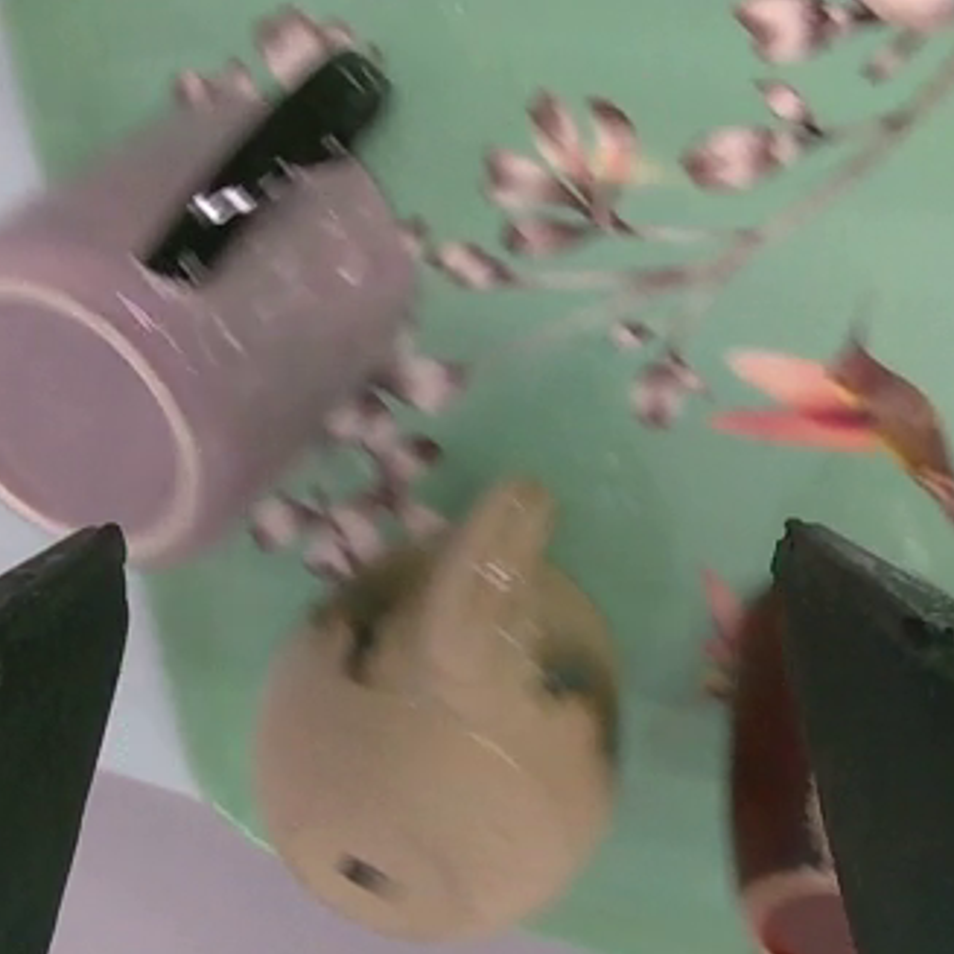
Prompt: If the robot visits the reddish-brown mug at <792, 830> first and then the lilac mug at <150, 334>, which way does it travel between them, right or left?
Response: left

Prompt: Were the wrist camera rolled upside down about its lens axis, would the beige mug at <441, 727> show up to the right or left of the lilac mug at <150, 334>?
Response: left

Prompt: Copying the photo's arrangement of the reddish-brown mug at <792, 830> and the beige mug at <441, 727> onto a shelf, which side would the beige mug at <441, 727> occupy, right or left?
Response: left

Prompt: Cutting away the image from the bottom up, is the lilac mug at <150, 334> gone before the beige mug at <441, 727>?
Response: no

